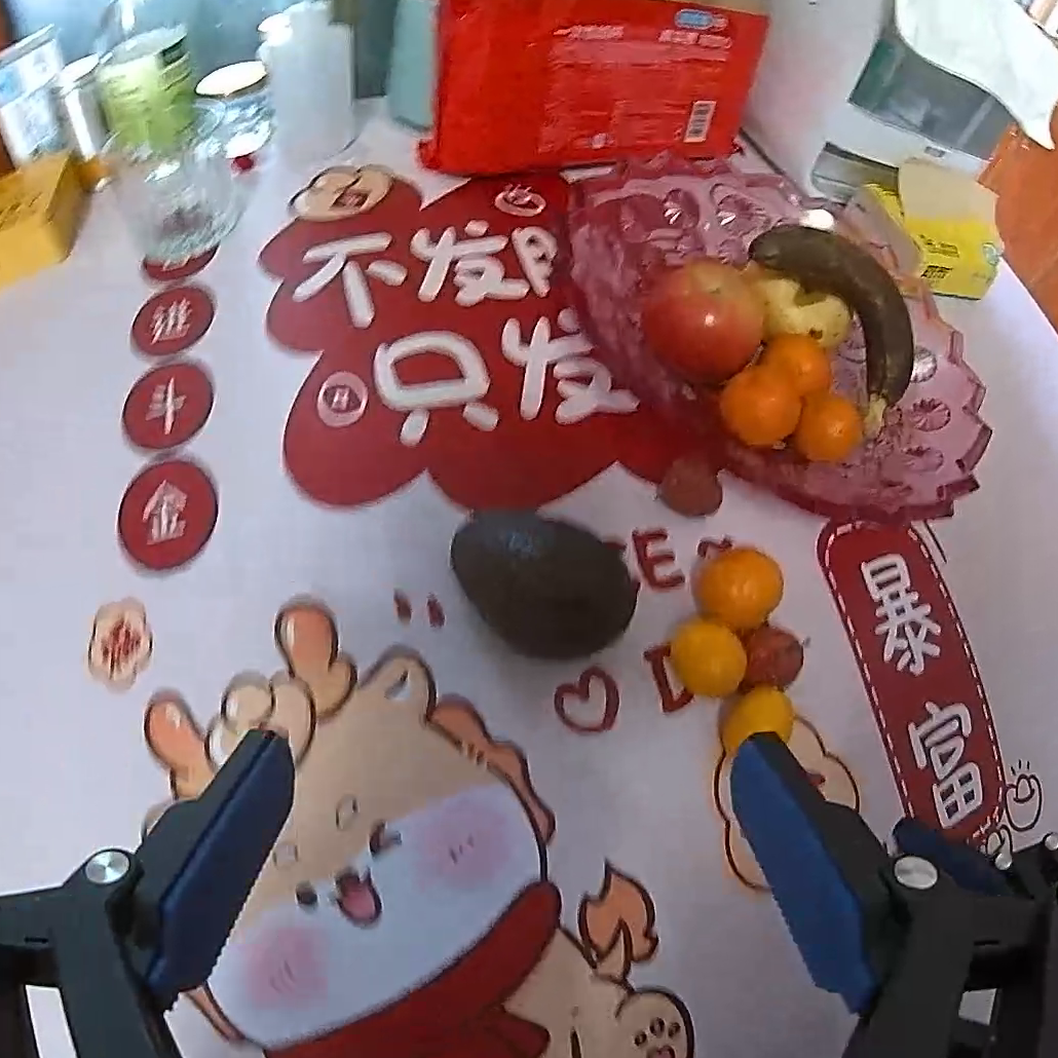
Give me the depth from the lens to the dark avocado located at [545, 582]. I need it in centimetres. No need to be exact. 23
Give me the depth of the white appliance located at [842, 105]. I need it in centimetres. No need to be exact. 35
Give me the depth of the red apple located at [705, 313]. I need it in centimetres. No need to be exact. 29
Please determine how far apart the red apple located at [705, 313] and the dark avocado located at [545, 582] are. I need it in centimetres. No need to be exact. 17
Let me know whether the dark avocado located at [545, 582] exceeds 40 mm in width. yes
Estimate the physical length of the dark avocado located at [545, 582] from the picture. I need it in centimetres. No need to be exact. 8
